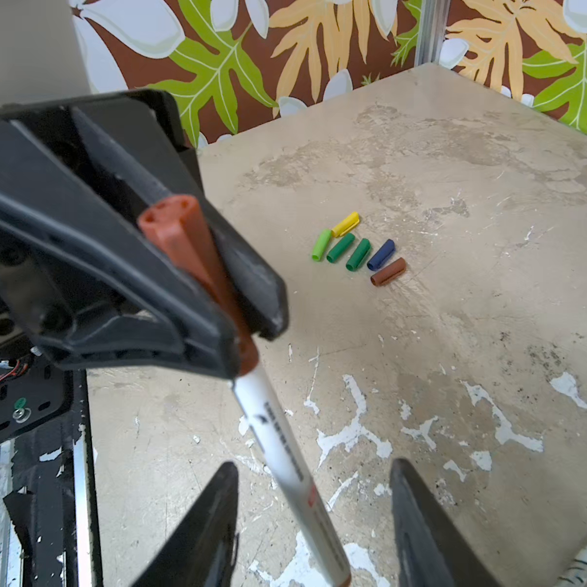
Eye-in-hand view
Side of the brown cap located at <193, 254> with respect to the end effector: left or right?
Left
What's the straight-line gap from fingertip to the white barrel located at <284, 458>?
Around 1.0 cm
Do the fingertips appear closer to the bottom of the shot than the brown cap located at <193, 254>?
Yes
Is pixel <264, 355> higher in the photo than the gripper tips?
Yes
